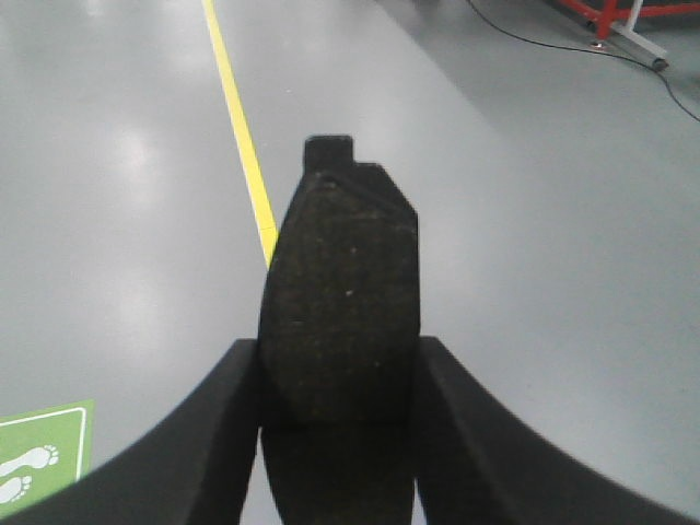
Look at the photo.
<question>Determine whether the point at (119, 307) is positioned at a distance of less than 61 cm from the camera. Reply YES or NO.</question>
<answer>NO.</answer>
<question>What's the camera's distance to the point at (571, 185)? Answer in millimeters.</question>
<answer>1876 mm.</answer>
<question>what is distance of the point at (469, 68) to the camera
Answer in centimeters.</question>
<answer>258.6 cm.</answer>
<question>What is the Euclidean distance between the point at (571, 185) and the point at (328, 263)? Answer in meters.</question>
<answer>1.944 m.</answer>
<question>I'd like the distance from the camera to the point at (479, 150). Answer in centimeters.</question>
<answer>203.6 cm.</answer>
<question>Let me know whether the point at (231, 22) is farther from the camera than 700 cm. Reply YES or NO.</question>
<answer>NO.</answer>
